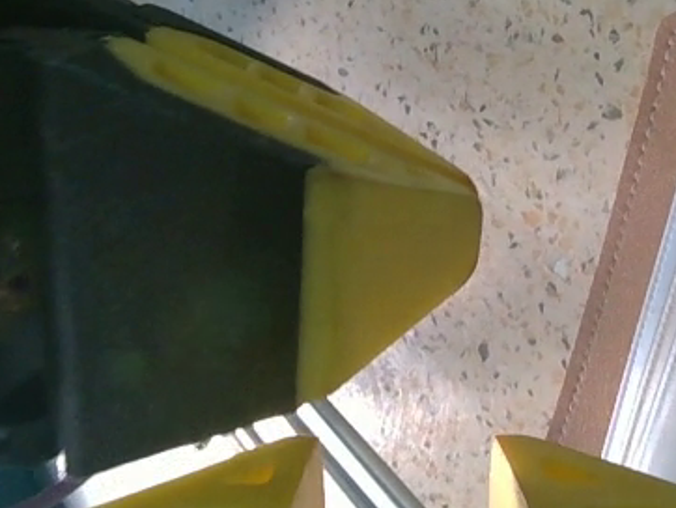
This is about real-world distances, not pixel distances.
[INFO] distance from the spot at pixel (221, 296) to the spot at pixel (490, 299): 4.0 in
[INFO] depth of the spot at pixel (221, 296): 3.9 in
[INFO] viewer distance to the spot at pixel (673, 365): 5.5 in
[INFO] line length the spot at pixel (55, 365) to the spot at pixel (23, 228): 0.8 in
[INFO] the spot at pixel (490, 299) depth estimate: 7.3 in
